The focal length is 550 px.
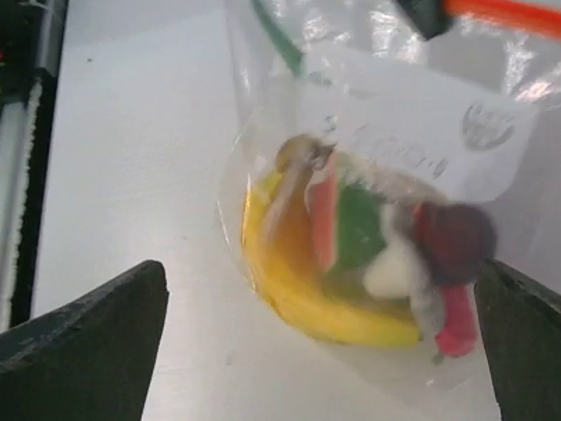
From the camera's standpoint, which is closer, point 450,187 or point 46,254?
point 450,187

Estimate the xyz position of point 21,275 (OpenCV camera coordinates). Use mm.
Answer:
(-233, 59, 514)

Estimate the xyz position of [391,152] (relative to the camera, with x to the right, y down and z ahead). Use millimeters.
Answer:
(57, -30, 277)

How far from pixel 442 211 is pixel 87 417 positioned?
209mm

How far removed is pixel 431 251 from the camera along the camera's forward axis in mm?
291

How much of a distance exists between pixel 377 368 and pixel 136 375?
0.295 m

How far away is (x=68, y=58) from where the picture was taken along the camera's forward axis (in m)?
0.619

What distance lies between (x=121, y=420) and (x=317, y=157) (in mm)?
219

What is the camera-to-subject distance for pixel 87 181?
21.17 inches

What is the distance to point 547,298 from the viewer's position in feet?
0.358

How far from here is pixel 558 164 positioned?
42.1 centimetres

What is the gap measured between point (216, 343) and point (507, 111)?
0.961ft

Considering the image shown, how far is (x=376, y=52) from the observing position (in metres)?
0.274

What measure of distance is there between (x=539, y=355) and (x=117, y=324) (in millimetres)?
86

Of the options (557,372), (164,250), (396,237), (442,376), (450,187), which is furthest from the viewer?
(164,250)

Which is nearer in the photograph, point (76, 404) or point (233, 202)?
point (76, 404)

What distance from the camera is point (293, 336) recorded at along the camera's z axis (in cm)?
42.1

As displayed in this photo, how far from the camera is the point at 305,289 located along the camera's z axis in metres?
0.356

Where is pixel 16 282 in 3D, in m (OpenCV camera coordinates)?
(-0.237, 0.065, 0.511)

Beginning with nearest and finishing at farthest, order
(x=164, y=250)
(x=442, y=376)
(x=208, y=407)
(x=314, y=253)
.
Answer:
1. (x=314, y=253)
2. (x=442, y=376)
3. (x=208, y=407)
4. (x=164, y=250)

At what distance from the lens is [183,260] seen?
1.556 feet

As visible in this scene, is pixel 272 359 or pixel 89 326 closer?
pixel 89 326

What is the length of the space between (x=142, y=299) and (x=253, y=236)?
238mm
